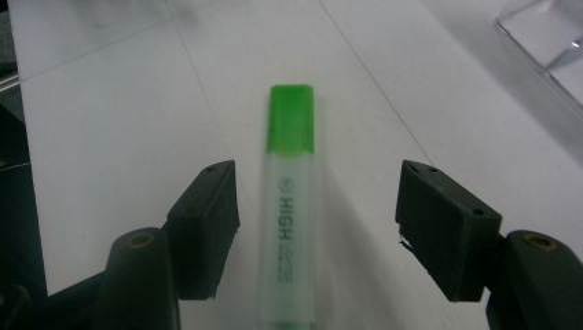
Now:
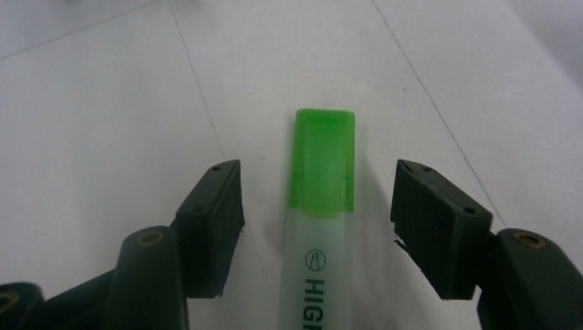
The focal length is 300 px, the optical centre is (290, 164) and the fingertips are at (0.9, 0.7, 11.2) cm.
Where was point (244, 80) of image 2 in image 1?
[231, 72]
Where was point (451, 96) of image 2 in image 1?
[387, 73]
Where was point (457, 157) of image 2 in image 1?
[397, 120]
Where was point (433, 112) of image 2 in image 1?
[374, 85]
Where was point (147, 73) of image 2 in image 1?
[159, 72]
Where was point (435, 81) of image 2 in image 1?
[374, 64]
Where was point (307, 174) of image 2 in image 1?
[278, 129]
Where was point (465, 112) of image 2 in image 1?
[398, 83]
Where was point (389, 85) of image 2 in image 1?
[340, 68]
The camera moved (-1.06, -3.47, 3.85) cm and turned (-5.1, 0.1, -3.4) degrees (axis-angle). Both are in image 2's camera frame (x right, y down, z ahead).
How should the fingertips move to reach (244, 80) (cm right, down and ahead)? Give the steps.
Same point in image 1: (231, 72)
Lens distortion: small
With the camera's turn undone = (231, 72) rotated by (5.1, -0.1, 3.4) degrees = (235, 38)
Shift in y = 38 - 80 = -42 px
Pixels from centre = 38 - 164 = -126 px
Depth = (focal length × move down - pixels from centre × move ahead) / shift = (300 × (-3.47) - (-126) × 3.85) / (-42) = (-1041 - (-485.1)) / (-42) = -555.9 / (-42) = 13.2 cm
Right of the camera = (x - centre x) × depth / focal length = (244 - 290) × 13.2 / 300 = -2.0 cm
Down from the camera = (y - centre y) × depth / focal length = (80 - 164) × 13.2 / 300 = -3.7 cm
From the fingertips = (right, down, depth) - fingertips = (-2.0, -3.7, 13.2) - (0.9, 0.7, 11.2) = (-2.9, -4.4, 2.0) cm
Between the fingers? no
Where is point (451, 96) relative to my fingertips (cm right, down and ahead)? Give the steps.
Same point in image 1: (387, 73)
Lens distortion: small
With the camera's turn undone = (387, 73) rotated by (5.1, -0.1, 3.4) degrees = (396, 49)
Shift in x = 396 - 451 = -55 px
Pixels from centre = 396 - 290 = 106 px
Depth = (focal length × move right - pixels from centre × move ahead) / shift = (300 × (-1.06) - 106 × 3.85) / (-55) = (-318 - 408.1) / (-55) = -726.1 / (-55) = 13.2 cm
Right of the camera = (x - centre x) × depth / focal length = (451 - 290) × 13.2 / 300 = 7.1 cm
Down from the camera = (y - centre y) × depth / focal length = (96 - 164) × 13.2 / 300 = -3.0 cm
From the fingertips = (right, down, depth) - fingertips = (7.1, -3.0, 13.2) - (0.9, 0.7, 11.2) = (6.2, -3.7, 2.0) cm
Between the fingers? no
